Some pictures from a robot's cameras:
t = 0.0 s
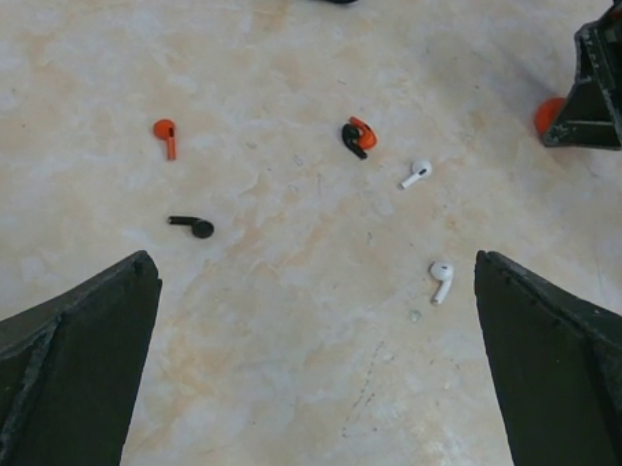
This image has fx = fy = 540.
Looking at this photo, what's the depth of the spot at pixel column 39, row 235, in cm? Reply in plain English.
The photo places the spot at pixel column 39, row 235 at a depth of 35.4 centimeters.
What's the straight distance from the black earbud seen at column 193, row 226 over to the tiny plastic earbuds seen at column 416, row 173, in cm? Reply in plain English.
The segment joining the black earbud seen at column 193, row 226 and the tiny plastic earbuds seen at column 416, row 173 has a length of 17.9 centimeters.
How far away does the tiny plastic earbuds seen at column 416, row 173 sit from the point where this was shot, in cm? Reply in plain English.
Along the camera's viewing axis, the tiny plastic earbuds seen at column 416, row 173 are 42.7 centimeters out.
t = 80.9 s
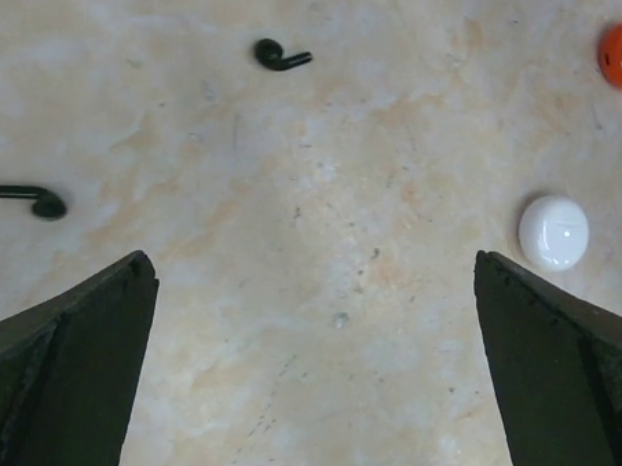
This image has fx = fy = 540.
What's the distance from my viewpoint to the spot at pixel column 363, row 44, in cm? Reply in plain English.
The spot at pixel column 363, row 44 lies at roughly 30.7 centimeters from the camera.
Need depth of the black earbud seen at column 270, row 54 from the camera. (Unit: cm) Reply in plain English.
In camera coordinates, the black earbud seen at column 270, row 54 has a depth of 28.1 centimeters.
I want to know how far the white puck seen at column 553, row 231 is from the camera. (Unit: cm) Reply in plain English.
From the lens, the white puck seen at column 553, row 231 is about 33.7 centimeters away.
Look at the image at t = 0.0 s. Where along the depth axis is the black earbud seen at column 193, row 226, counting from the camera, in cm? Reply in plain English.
The black earbud seen at column 193, row 226 appears at a camera distance of 37.2 centimeters.
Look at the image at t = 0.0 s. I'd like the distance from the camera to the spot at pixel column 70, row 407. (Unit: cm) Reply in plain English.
The distance between the lens and the spot at pixel column 70, row 407 is 9.9 centimeters.
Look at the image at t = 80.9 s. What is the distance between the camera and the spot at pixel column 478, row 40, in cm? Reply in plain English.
The spot at pixel column 478, row 40 appears at a camera distance of 33.4 centimeters.
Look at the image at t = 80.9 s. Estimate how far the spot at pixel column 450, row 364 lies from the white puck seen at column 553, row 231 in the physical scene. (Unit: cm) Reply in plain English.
The straight-line distance between the white puck seen at column 553, row 231 and the spot at pixel column 450, row 364 is 10.6 centimeters.
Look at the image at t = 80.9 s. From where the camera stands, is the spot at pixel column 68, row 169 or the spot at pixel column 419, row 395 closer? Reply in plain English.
Measured from the camera, the closer of the spot at pixel column 68, row 169 and the spot at pixel column 419, row 395 is the spot at pixel column 68, row 169.
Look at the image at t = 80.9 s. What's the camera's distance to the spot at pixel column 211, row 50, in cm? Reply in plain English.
The photo places the spot at pixel column 211, row 50 at a depth of 27.7 centimeters.
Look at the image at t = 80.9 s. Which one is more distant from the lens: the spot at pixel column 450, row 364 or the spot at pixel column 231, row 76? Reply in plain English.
Seen from the camera, of the spot at pixel column 450, row 364 and the spot at pixel column 231, row 76 the further one is the spot at pixel column 450, row 364.
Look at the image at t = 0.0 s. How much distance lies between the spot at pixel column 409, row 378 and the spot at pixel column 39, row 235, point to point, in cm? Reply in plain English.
The direct distance between the spot at pixel column 409, row 378 and the spot at pixel column 39, row 235 works out to 26.6 centimeters.
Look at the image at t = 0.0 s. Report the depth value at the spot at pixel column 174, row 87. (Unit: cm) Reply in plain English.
As far as I can tell, the spot at pixel column 174, row 87 is 42.0 centimeters from the camera.
